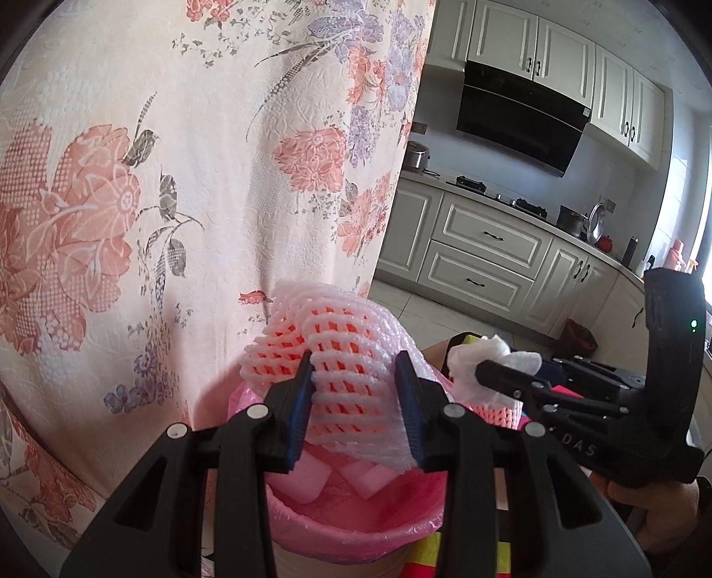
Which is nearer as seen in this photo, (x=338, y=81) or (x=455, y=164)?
(x=338, y=81)

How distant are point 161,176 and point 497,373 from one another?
9.52 inches

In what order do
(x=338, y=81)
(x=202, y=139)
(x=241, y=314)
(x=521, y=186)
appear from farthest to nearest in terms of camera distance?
(x=521, y=186) > (x=241, y=314) > (x=338, y=81) > (x=202, y=139)

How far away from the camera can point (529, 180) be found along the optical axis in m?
1.668

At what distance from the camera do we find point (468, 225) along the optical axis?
1.549 metres

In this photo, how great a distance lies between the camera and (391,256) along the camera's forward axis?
6.032 feet

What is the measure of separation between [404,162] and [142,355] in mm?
1924

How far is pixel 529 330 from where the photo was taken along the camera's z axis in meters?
1.619

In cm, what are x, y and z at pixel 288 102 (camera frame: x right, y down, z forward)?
(-5.4, -15.2, 18.2)

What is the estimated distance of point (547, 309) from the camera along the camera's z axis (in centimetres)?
151.2

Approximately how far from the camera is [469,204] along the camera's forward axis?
4.913 feet

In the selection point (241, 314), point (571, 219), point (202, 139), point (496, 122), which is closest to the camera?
point (202, 139)

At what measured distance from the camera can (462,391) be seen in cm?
18.0

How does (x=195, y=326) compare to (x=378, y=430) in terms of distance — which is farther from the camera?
(x=195, y=326)

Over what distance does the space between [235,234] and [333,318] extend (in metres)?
0.146

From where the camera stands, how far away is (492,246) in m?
1.534

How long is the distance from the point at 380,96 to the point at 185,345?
375mm

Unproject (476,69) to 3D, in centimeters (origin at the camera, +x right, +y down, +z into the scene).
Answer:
(79.8, -145.0, 125.4)

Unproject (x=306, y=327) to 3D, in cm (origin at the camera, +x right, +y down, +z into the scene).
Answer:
(-2.1, 1.6, 11.3)

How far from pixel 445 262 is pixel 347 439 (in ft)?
5.618

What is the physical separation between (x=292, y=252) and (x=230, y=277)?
69 mm

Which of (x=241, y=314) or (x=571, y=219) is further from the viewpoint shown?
(x=571, y=219)

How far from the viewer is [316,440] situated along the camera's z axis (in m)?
0.112
